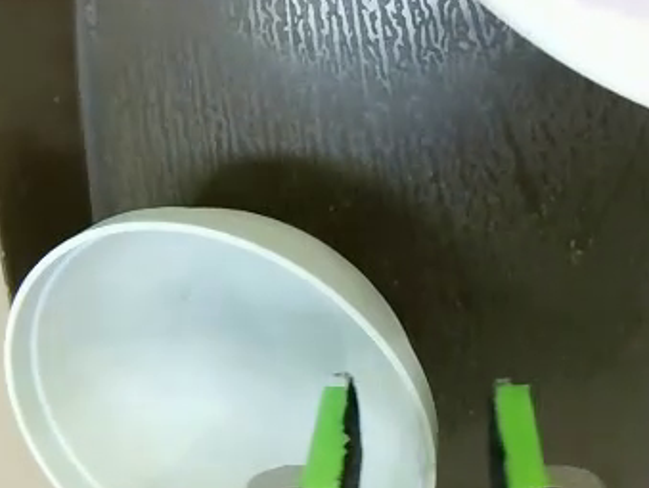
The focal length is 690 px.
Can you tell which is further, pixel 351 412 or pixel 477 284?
pixel 477 284

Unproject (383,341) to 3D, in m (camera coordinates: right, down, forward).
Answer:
(0.011, 0.019, 0.133)

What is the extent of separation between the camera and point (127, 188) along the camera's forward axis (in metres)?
0.204

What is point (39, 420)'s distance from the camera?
0.172 m

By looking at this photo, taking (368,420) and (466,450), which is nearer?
(368,420)

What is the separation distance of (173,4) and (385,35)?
59mm

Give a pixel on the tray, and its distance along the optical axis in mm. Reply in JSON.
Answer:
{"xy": [349, 6], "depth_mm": 168}

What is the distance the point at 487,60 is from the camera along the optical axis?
0.165m

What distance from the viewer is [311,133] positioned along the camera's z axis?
0.603 feet

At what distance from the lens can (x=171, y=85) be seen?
18.8cm

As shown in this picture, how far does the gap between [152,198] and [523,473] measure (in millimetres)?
137

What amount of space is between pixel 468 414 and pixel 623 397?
0.048 metres

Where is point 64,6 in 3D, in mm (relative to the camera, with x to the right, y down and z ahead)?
(-77, -68, 185)

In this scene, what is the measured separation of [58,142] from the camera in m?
0.197

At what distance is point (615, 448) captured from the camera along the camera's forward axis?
0.658 feet

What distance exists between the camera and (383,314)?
0.143 metres

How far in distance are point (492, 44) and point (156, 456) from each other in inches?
5.57

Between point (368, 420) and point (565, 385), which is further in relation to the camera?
point (565, 385)
